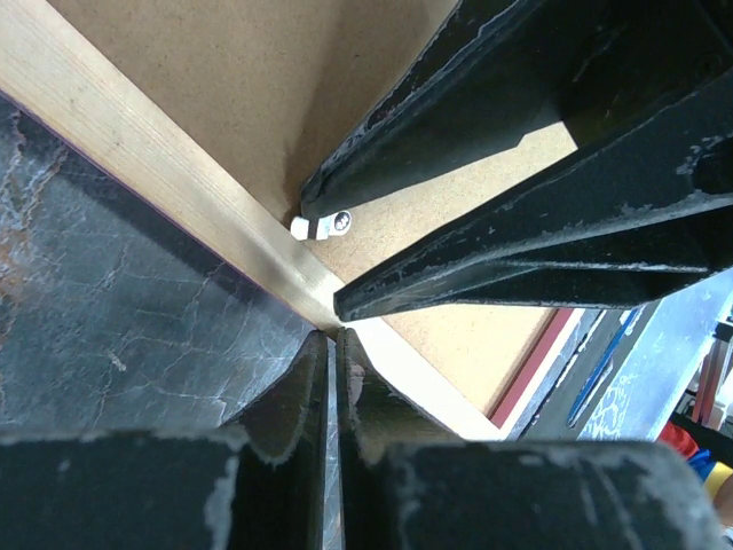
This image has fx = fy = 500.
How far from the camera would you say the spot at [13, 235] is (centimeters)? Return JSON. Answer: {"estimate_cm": 9.5}
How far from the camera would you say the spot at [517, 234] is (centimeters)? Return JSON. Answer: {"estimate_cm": 9.0}
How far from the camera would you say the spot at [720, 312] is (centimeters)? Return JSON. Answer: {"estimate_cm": 79.1}
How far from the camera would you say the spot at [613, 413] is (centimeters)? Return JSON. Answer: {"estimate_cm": 52.8}
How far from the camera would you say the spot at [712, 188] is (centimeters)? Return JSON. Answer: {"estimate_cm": 7.3}
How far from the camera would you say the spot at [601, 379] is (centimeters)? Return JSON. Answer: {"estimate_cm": 43.4}
